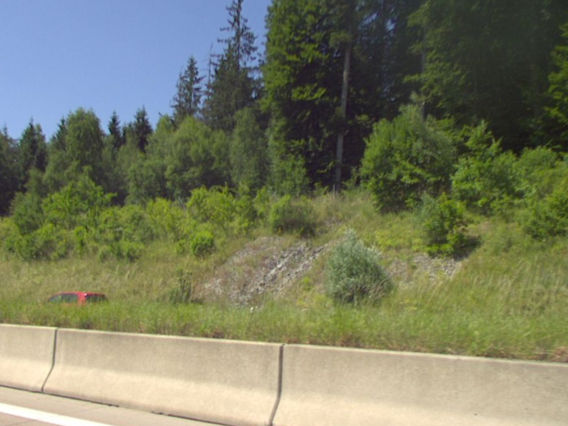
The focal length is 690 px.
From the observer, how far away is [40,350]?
8.59 metres

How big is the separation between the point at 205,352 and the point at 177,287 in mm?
33087

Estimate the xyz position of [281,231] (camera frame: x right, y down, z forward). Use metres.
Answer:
(-0.24, 1.21, 45.33)

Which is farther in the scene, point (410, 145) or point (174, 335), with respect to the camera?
point (410, 145)

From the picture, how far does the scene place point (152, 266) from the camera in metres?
45.6

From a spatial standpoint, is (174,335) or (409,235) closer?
(174,335)

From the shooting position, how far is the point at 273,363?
662 centimetres

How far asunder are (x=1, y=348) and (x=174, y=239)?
39779mm

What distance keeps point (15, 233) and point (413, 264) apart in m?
38.8

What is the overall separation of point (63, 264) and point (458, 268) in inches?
1143

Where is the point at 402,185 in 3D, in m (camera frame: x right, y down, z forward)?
(7.08, -1.59, 43.84)

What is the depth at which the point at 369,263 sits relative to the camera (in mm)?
32894

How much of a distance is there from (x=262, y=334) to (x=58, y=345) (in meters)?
2.97

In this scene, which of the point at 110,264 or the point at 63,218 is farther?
the point at 63,218

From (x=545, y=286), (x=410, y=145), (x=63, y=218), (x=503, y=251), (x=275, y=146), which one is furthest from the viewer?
(x=275, y=146)

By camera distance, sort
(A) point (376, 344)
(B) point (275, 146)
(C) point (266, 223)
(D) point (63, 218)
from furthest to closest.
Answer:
(B) point (275, 146) > (D) point (63, 218) > (C) point (266, 223) > (A) point (376, 344)

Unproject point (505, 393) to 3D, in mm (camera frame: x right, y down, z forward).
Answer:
(1662, 1347, 5462)

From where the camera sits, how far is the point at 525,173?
128ft

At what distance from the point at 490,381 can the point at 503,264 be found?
27677 mm

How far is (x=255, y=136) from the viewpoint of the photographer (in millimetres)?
67046

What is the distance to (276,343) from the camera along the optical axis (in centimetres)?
669

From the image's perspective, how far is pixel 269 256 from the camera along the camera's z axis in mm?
41925

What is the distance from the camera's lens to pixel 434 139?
4318 centimetres
